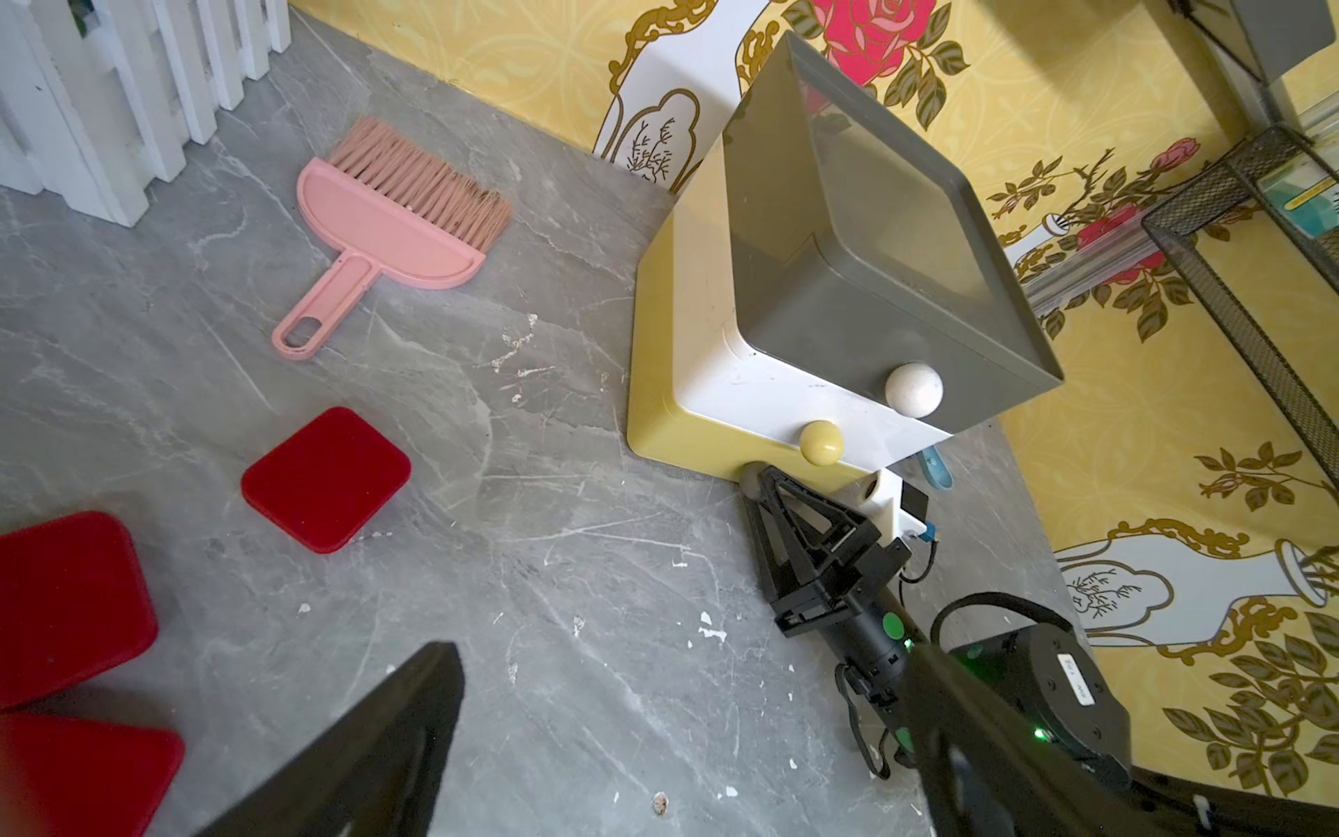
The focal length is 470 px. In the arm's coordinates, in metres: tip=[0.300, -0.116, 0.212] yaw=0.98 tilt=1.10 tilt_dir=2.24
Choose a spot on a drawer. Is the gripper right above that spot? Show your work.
Drawer: at (869, 289)
Where the gripper would land: (474, 695)
Gap right in the image ≈ 0.103 m
Gap up in the image ≈ 0.148 m
Image right, in the arm's axes = (cos(yaw), sin(yaw)) = (cos(0.98), sin(0.98)) = (0.557, 0.830)
Image up, in the arm's axes = (-sin(yaw), cos(yaw)) = (-0.830, 0.557)
Move = gap right * image right + gap up * image up = 0.103 * (0.557, 0.830) + 0.148 * (-0.830, 0.557) = (-0.065, 0.168) m
Target = tip + move = (0.300, -0.116) + (-0.065, 0.168) = (0.235, 0.052) m
Length of the move = sqrt((-0.065)^2 + 0.168^2) = 0.180 m
Lined up (within 0.02 m)? 0.180 >= 0.02, so no
